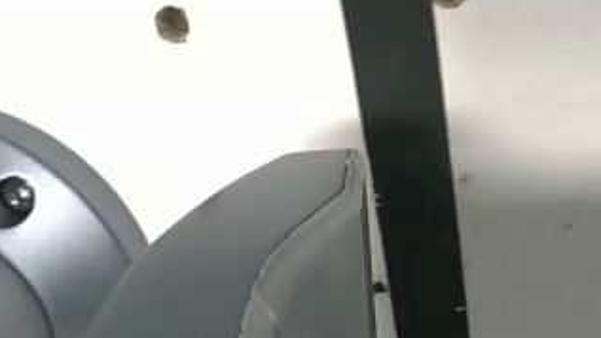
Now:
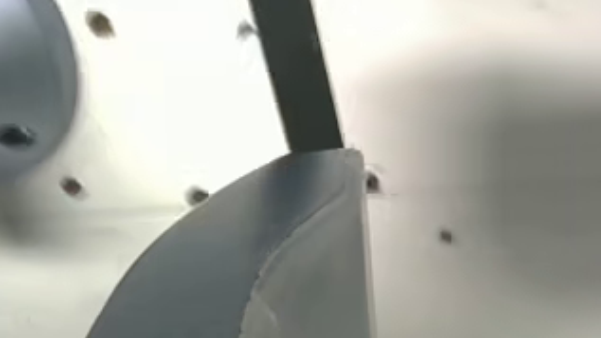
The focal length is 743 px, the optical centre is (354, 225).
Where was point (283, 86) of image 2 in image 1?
out of view
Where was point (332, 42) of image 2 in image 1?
[483, 311]
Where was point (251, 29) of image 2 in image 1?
[384, 289]
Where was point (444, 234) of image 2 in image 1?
out of view
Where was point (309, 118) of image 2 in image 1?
out of view
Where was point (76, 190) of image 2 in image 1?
out of view
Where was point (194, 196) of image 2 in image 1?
out of view
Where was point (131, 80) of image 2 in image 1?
hidden
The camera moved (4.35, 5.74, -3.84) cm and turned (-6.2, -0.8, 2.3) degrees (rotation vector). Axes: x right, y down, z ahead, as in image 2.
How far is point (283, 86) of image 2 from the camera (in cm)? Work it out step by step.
Same point in image 1: out of view, so can't triangulate
Depth ≈ 24.4 cm
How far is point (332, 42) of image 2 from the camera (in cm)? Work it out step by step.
Same point in image 1: (483, 311)
Lens distortion: small
With the camera's turn undone = (483, 311) rotated by (6.2, 0.8, -2.3) degrees = (495, 225)
Shift in y = 225 - 42 = 183 px
Pixels from centre = 225 - 225 = 0 px
Depth = (focal length * move down - pixels from centre * move ahead) / shift = (743 * 5.74 - 0 * (-3.84)) / 183 = (4264.82 - 0) / 183 = 4264.82 / 183 = 23.3 cm
